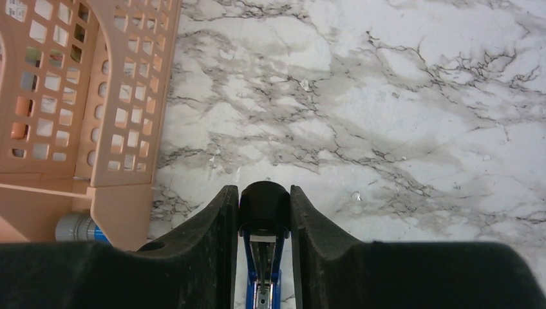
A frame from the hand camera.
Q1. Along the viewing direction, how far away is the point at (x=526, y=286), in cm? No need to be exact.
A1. 3 cm

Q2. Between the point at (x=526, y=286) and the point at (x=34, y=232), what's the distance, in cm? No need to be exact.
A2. 32 cm

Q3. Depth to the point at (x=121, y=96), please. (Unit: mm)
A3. 255 mm

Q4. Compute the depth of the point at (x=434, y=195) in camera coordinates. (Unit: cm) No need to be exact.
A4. 27 cm

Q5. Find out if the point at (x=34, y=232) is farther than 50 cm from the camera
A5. no

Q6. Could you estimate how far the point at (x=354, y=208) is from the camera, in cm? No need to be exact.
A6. 27 cm

